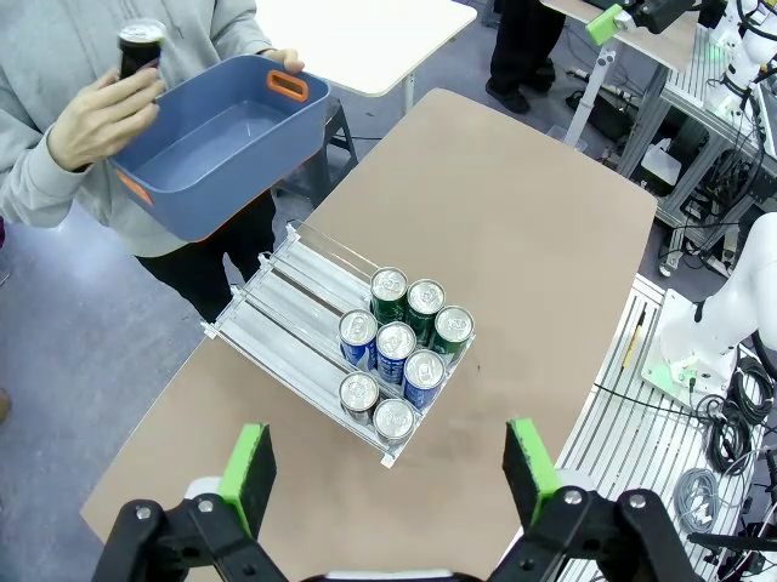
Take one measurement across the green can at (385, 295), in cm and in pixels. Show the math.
True size: about 4.6 cm
Edges: (372, 295), (406, 295)
Size in the image = 406 - 372 = 34 px
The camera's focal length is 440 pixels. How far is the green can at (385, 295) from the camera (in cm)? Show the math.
Depth = focal length * true size / size in the image = 440 * 4.6 / 34 = 59.5 cm
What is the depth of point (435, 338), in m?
0.581
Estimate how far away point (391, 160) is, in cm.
87.4
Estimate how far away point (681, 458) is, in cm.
73.6
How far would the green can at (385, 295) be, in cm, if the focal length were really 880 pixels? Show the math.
Depth = focal length * true size / size in the image = 880 * 4.6 / 34 = 119.1 cm
